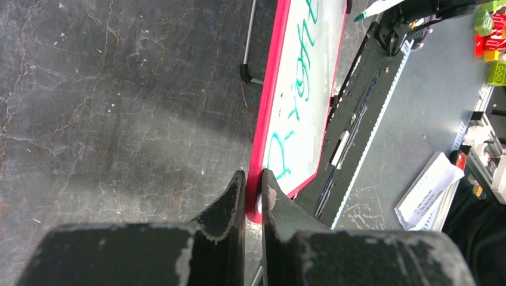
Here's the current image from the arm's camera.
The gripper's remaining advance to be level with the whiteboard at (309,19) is 10 cm.
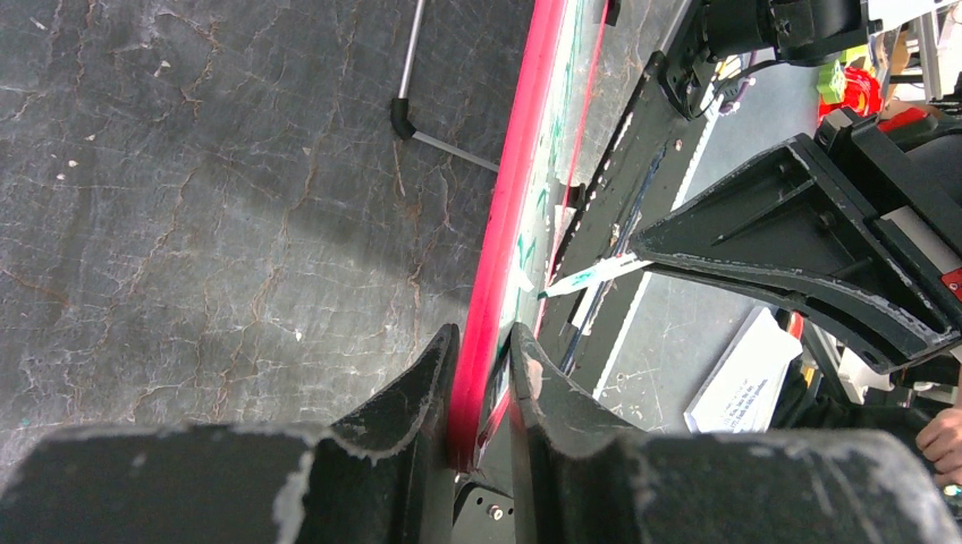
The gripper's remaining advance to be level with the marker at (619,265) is 8 cm.
